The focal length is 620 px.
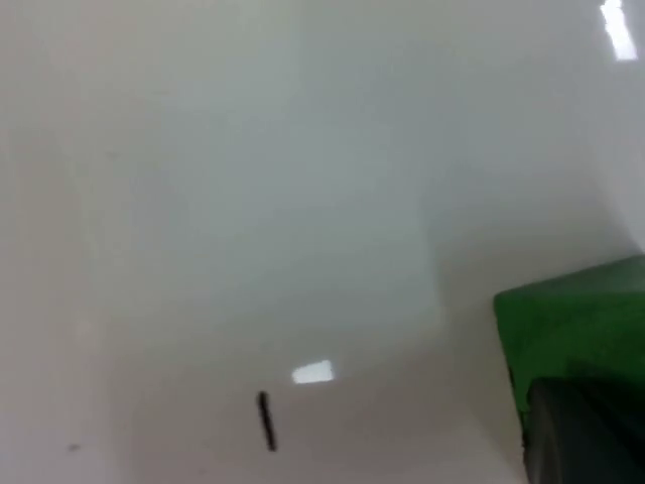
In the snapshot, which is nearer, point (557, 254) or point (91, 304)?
point (91, 304)

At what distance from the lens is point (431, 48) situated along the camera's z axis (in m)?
0.156

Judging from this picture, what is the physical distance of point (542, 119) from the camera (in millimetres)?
166

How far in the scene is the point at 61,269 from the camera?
4.80 inches

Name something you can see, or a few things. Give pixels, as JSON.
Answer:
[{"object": "green cube", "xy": [574, 327]}]

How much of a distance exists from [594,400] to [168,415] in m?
0.080

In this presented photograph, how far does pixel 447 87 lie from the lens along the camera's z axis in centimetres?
15.7

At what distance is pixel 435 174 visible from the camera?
153mm

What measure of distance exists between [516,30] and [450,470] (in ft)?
0.373

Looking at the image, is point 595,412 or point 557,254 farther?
point 557,254

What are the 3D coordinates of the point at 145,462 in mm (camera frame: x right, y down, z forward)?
(-36, 41, 123)

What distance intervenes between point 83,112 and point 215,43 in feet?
0.106

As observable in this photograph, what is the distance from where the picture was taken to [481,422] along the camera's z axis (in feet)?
0.490

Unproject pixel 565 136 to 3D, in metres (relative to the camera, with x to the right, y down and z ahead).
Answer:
(0.064, -0.031, 0.167)

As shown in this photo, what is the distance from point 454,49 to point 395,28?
0.66 inches

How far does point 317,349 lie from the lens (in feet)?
0.452

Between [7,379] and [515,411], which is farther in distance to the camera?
[515,411]

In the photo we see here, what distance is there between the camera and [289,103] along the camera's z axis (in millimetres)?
142
